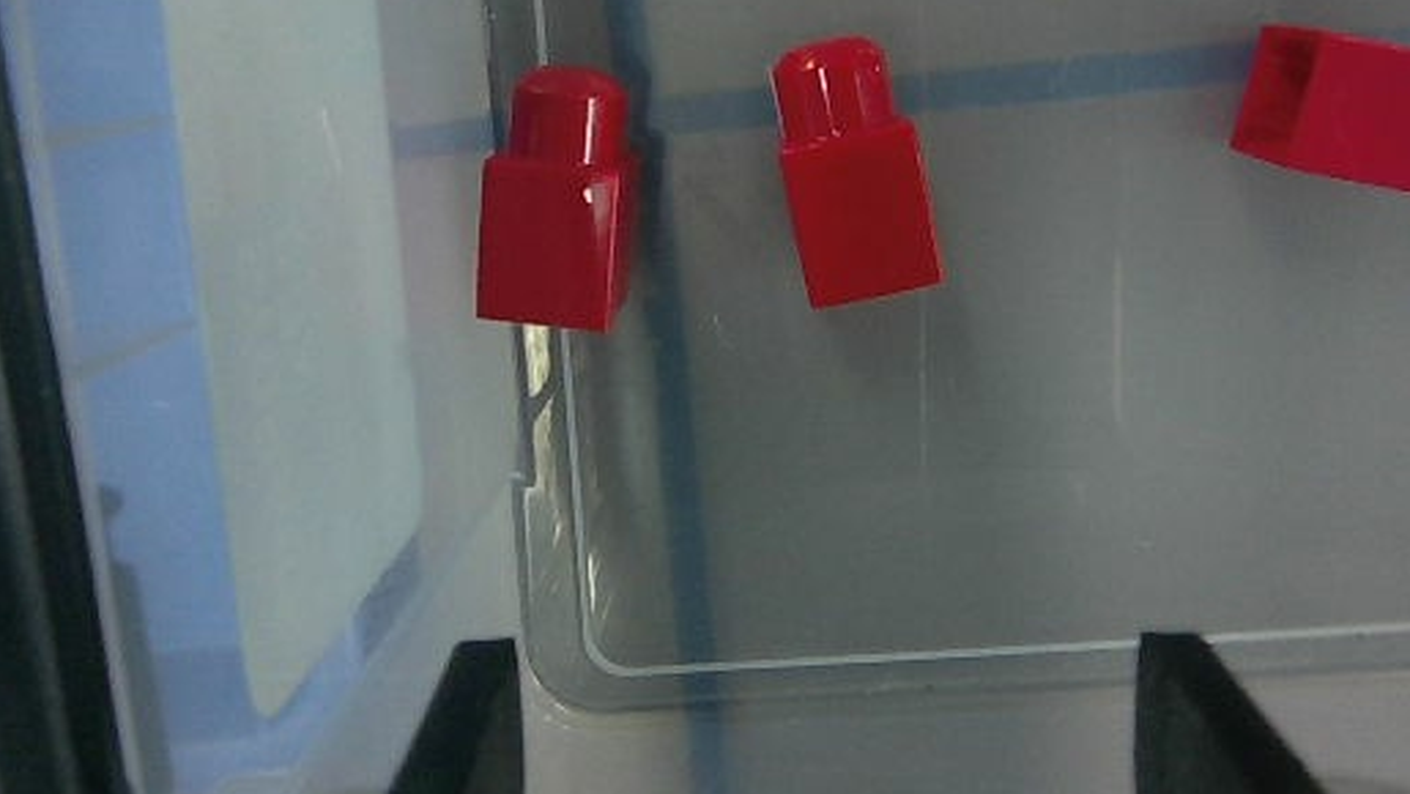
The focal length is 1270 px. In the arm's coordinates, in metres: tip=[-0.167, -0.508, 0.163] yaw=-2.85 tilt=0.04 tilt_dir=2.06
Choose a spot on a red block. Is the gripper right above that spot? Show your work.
Red block: at (847, 157)
Spot straight below the gripper: (772, 354)
Offset right in the image: about 0.016 m
Offset up in the image: about 0.054 m
Image right, in the arm's axes = (cos(yaw), sin(yaw)) = (cos(-2.85), sin(-2.85)) = (-0.958, -0.287)
Image up, in the arm's axes = (-sin(yaw), cos(yaw)) = (0.287, -0.958)
Move = offset right * image right + offset up * image up = 0.016 * (-0.958, -0.287) + 0.054 * (0.287, -0.958) = (0.000, -0.056) m
Goal = tip + move = (-0.167, -0.508) + (0.000, -0.056) = (-0.167, -0.564) m
Length of the move = sqrt(0.000^2 + (-0.056)^2) = 0.056 m
Lined up (within 0.02 m)? 0.056 >= 0.02, so no
